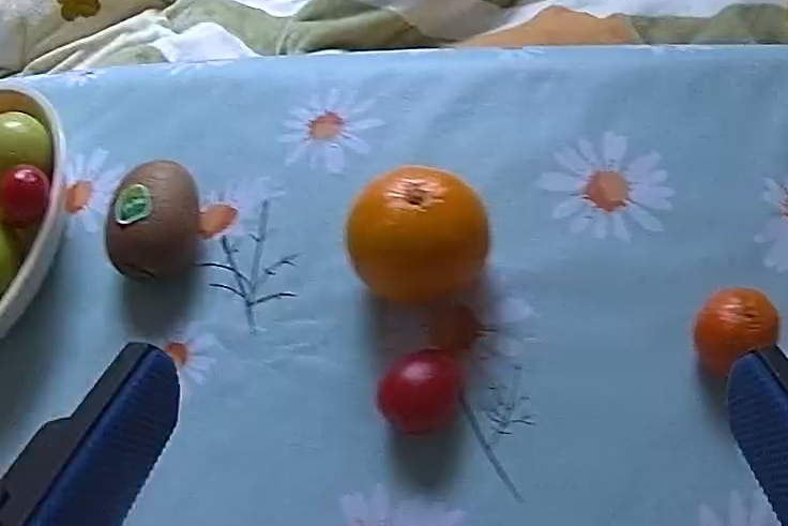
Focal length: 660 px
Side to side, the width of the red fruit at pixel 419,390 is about 3 cm.
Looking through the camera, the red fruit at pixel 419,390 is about 23 cm away.
